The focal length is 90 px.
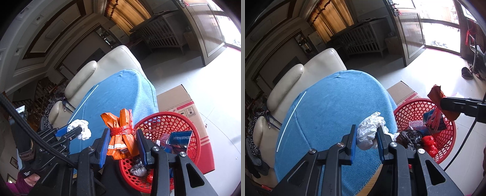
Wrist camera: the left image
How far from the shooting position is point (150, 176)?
174 millimetres

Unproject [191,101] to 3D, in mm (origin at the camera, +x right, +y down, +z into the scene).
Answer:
(324, -24, 341)

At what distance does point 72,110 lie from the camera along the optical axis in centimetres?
102.5

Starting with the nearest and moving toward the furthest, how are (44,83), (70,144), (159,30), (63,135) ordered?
(63,135)
(70,144)
(159,30)
(44,83)

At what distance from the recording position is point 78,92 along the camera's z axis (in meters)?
0.947

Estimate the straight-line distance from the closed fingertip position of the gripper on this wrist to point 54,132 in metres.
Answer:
0.165

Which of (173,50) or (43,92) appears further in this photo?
(43,92)

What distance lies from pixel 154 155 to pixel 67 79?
5.194 meters

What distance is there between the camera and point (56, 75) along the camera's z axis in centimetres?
389.6

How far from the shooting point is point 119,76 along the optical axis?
62.4 centimetres

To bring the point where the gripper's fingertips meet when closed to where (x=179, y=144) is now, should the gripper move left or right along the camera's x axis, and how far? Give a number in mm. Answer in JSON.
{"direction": "right", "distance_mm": 143}

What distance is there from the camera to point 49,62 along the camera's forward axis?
315.2 cm

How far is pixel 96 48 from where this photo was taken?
151.07 inches

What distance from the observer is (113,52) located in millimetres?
832

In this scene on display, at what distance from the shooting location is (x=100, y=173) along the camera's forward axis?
27.4 centimetres

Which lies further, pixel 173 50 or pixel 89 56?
pixel 89 56

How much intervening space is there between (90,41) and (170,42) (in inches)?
157.10

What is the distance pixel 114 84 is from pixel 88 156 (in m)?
0.551

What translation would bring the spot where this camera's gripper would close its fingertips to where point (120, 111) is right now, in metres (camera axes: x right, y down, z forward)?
(-0.003, -0.029, 0.005)

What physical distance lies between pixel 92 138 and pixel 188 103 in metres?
0.449

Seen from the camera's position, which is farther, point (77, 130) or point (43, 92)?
point (43, 92)

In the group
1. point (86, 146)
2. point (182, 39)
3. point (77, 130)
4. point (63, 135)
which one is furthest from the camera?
point (182, 39)

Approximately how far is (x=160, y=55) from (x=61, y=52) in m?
4.574

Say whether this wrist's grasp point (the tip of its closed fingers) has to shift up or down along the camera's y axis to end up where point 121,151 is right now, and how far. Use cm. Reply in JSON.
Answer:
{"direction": "down", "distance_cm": 1.9}

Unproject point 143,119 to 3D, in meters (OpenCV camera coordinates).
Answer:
(0.070, 0.044, 0.302)

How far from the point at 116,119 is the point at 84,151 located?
62 mm

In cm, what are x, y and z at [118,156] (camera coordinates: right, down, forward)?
(-0.4, 6.1, 10.1)
